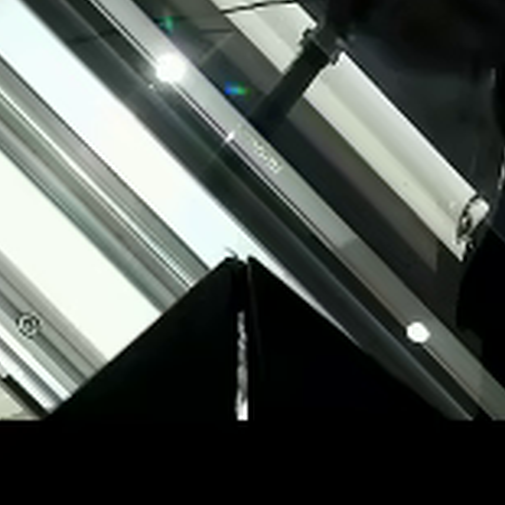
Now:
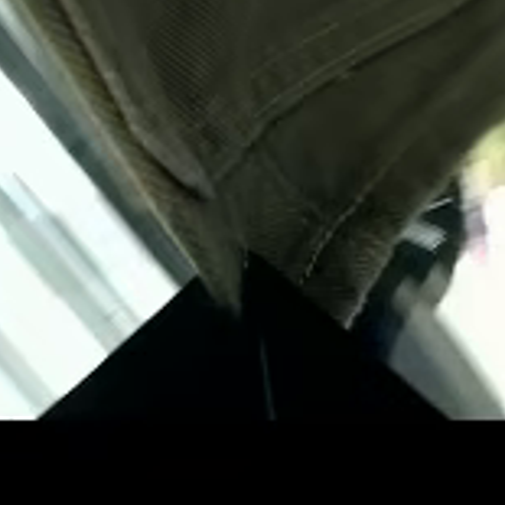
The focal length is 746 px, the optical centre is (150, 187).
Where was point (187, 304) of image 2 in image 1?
on the gripper
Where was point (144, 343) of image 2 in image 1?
on the gripper
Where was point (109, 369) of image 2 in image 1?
on the gripper
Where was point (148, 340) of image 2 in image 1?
on the gripper
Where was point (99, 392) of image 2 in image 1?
on the gripper
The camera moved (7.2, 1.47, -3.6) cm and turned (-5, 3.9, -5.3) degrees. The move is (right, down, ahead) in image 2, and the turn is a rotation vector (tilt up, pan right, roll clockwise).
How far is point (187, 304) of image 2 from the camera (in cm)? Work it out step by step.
Match in image 1: it moves with the camera, so can't triangulate
Estimated depth ≈ 13.8 cm
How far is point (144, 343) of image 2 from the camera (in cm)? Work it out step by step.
Match in image 1: it moves with the camera, so can't triangulate
Estimated depth ≈ 12.1 cm
